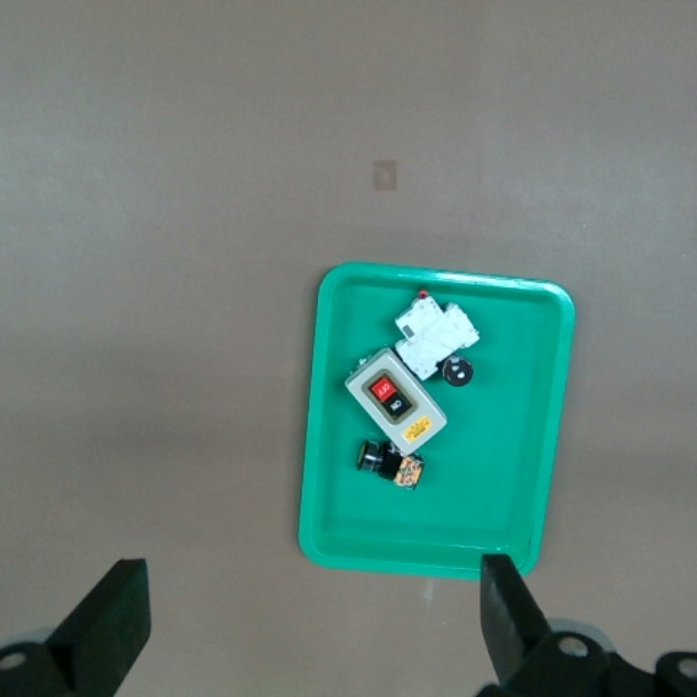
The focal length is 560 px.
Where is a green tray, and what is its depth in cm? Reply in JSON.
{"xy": [475, 504], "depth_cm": 62.9}
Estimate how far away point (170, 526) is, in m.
0.64
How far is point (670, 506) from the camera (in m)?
0.63
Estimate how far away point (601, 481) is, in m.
0.63
